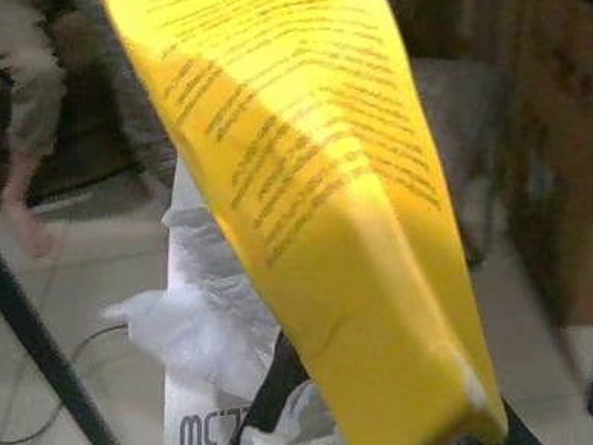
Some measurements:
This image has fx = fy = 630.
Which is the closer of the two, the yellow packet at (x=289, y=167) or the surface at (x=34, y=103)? The yellow packet at (x=289, y=167)
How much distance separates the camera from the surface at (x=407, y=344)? About 6.5 cm
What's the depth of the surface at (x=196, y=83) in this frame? About 7.6 cm
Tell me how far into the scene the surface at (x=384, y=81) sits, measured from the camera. About 7.4 cm
